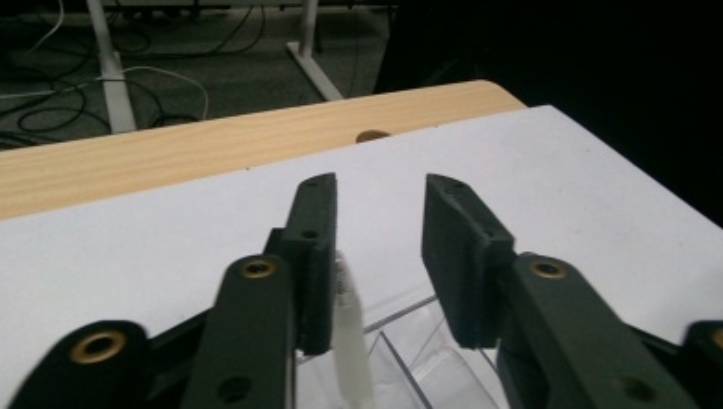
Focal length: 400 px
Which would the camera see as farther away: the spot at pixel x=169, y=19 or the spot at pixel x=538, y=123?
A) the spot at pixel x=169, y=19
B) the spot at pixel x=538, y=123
A
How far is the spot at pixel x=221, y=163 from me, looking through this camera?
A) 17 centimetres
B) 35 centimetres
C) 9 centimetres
B
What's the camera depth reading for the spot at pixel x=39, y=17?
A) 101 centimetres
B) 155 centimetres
B
